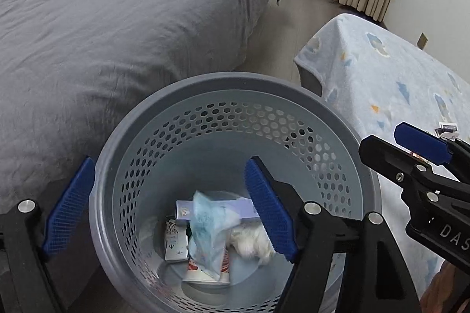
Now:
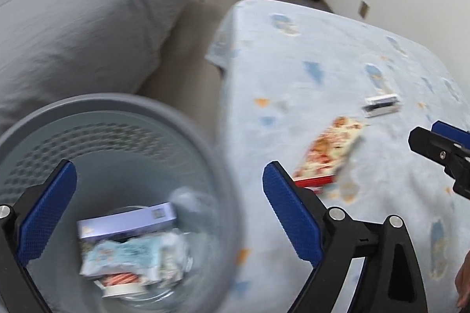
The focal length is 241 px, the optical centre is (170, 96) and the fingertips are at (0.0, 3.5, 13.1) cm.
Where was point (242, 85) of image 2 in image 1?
[360, 91]
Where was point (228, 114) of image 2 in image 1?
[353, 113]
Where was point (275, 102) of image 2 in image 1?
[383, 110]
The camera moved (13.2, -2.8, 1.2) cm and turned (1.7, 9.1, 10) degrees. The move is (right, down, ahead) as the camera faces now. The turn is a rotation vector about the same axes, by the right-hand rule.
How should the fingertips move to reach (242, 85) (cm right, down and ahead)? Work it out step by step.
In image 1: (360, 91)
Lens distortion: too large to triangulate
Depth by eye ≈ 29.4 cm
Right of the camera ≈ 9.0 cm
Down from the camera ≈ -1.3 cm
From the fingertips = (right, down, depth) - fingertips = (9.0, -1.3, 29.4) - (0.0, 3.5, 13.1) = (9.0, -4.8, 16.3) cm
Between the fingers? no
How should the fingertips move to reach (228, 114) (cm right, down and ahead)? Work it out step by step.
In image 1: (353, 113)
Lens distortion: too large to triangulate
Depth by eye ≈ 27.1 cm
Right of the camera = (x - centre x) × depth / focal length = (228 - 170) × 27.1 / 241 = 6.5 cm
Down from the camera = (y - centre y) × depth / focal length = (114 - 96) × 27.1 / 241 = 2.0 cm
From the fingertips = (right, down, depth) - fingertips = (6.5, 2.0, 27.1) - (0.0, 3.5, 13.1) = (6.5, -1.5, 14.0) cm
Between the fingers? no
